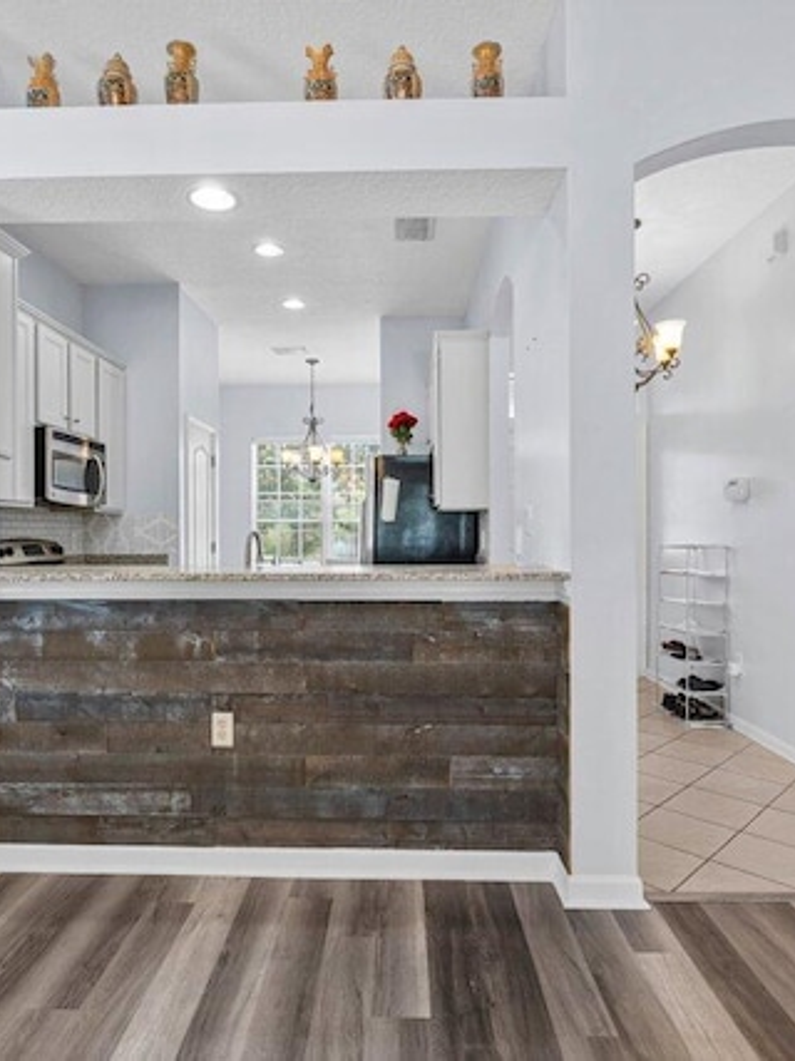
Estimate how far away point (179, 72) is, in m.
2.531
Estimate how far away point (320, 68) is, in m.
2.496
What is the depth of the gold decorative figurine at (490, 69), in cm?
251.0
